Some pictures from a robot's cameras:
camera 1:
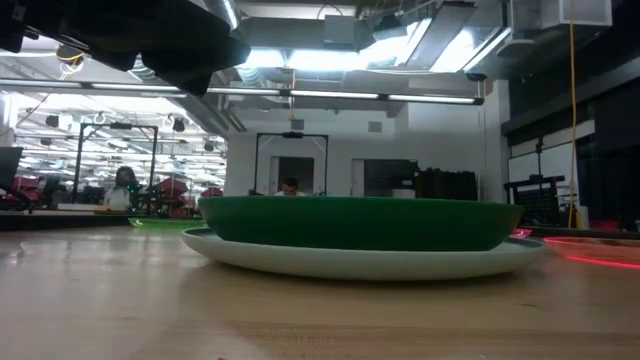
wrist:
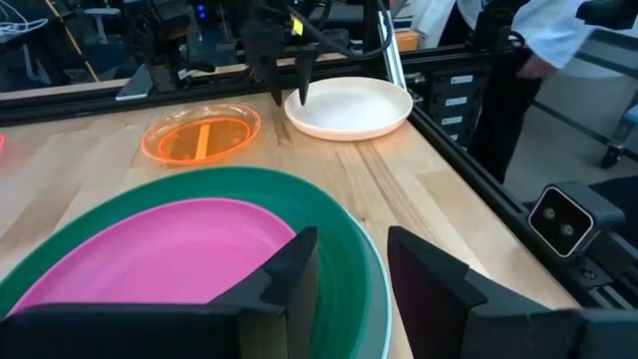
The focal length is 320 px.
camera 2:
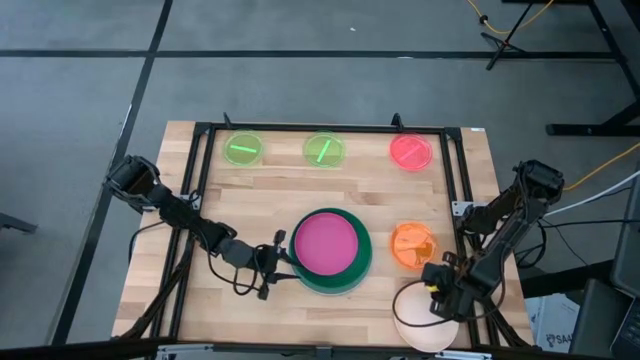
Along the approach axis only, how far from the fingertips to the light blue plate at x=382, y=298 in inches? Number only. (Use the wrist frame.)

3.1

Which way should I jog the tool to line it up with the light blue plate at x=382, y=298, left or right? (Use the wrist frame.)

right

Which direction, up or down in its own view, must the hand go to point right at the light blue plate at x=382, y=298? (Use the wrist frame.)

down

